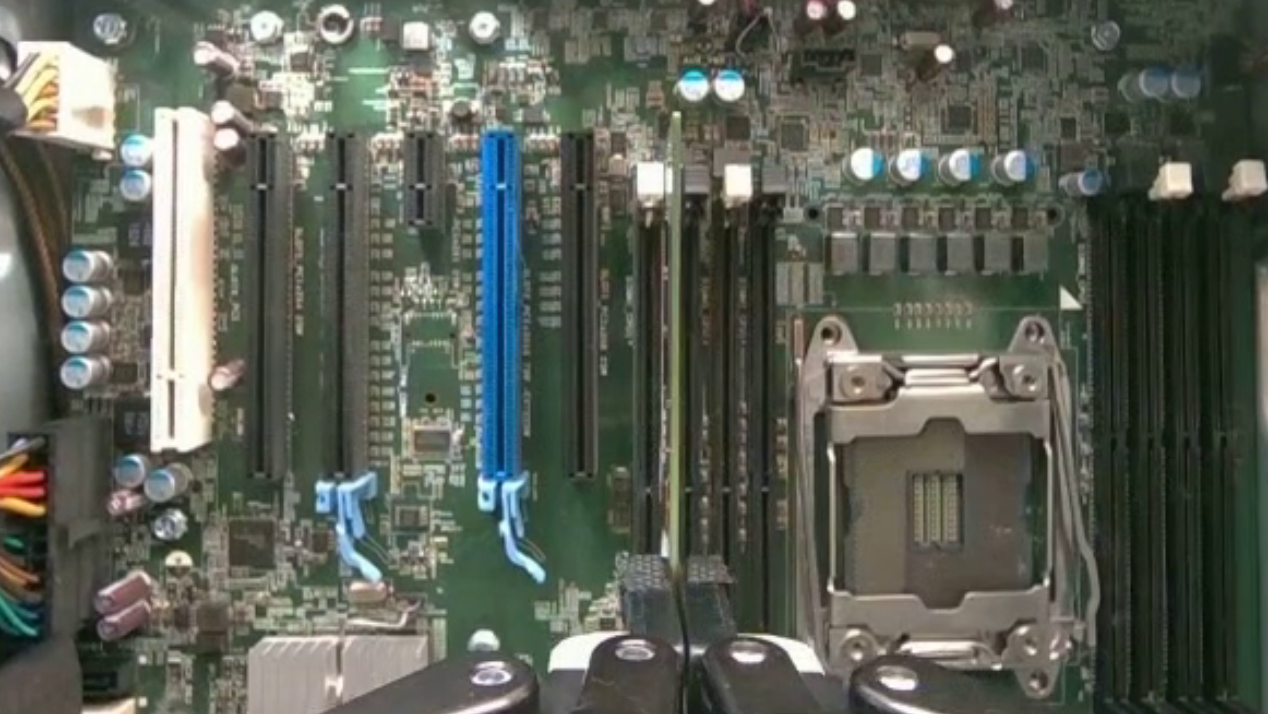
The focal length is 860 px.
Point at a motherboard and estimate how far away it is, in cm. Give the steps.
Position in the image: (799, 278)
Opposite edges: (76, 381), (1235, 310)
Span in the image = sqrt((1235 - 76)**2 + (381 - 310)**2) = 1161 px
Physical span ~ 30.7 cm
Distance from the camera = focal length * physical span / span in the image = 860 * 30.7 / 1161 = 22.7 cm
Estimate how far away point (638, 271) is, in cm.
22.9
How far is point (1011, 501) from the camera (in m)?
0.23
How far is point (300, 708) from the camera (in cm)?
21.5
